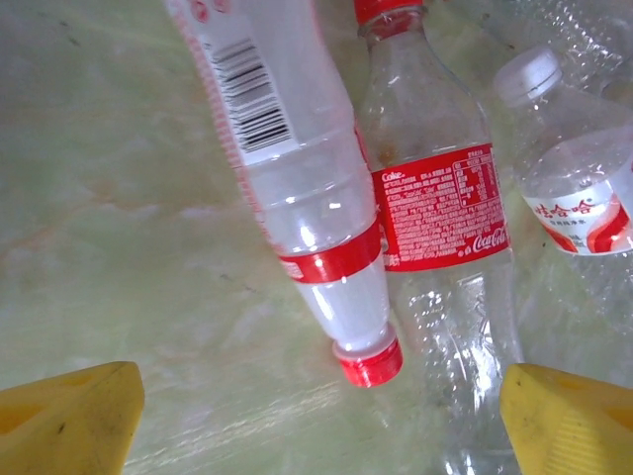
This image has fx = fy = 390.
From the white-capped bottle at pixel (574,188), how far is the spot at (477,91) in millimeters? Answer: 82 mm
Out of the spot at (220,297) and the red-capped bottle at pixel (307,197), which one is the farther away? Answer: the spot at (220,297)
depth of the Coke-labelled bottle at pixel (440,213)
Measure in millimeters. Answer: 156 mm
depth from camera for the spot at (98,90)
Measure in millimeters. Answer: 155 mm
How far would I have to move to get from the Coke-labelled bottle at pixel (440,213) to the red-capped bottle at pixel (307,197) in a straight line in millimeters? Answer: 56 mm
How much greater is the camera distance to the spot at (477,91) than to the spot at (94,116) in millimeters? Answer: 89 mm
distance from camera to the white-capped bottle at pixel (574,188) in millimeters? Answer: 216 mm
